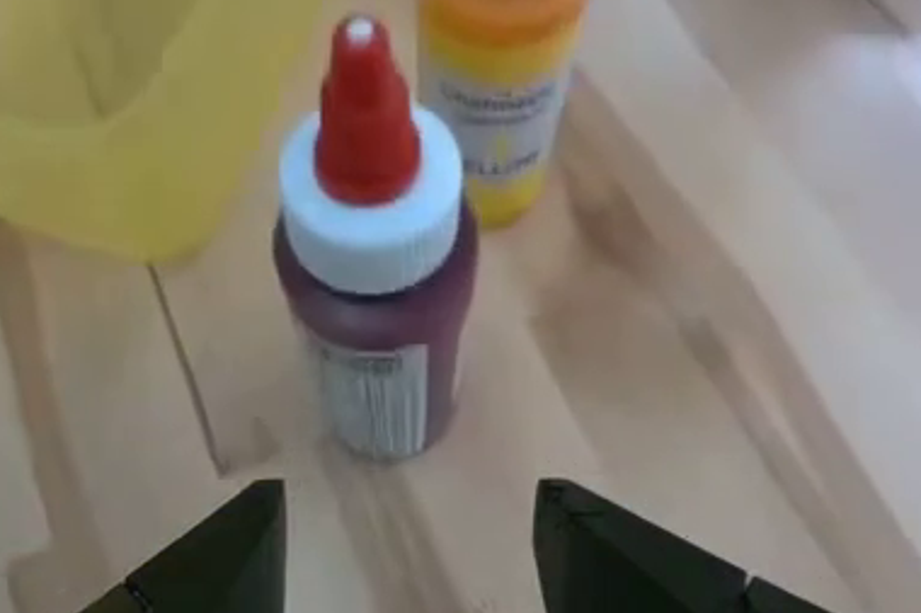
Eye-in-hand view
Prompt: From which side should air be blown at the yellow tray near x=47, y=88 to move it toward the photo's middle, left or right?
Response: Left.

Prompt: If you index the photo as a matrix with rows counted from the top, does the red-capped bottle near x=374, y=231 sit in an earlier row than the orange-capped bottle near x=505, y=3?
Response: No.

